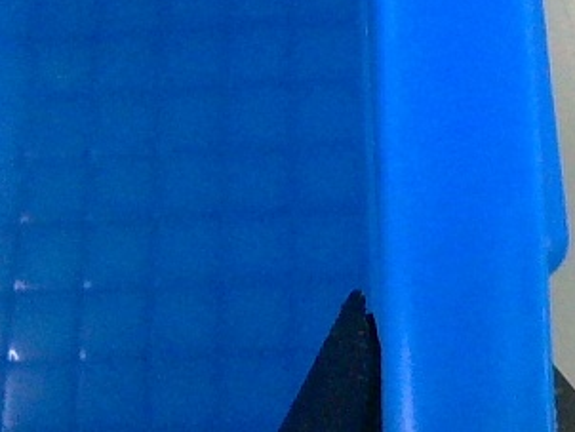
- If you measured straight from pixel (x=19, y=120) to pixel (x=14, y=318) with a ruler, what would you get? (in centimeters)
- approx 6.3 cm
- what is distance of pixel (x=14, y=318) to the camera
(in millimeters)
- The camera is 245 mm from pixel (x=14, y=318).
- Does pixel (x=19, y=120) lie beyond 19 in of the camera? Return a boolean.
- False
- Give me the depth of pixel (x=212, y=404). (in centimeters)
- It's roughly 23.2 cm from the lens.
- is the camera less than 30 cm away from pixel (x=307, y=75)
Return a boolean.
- True
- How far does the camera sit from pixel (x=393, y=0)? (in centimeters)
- I'd estimate 7.6 cm.
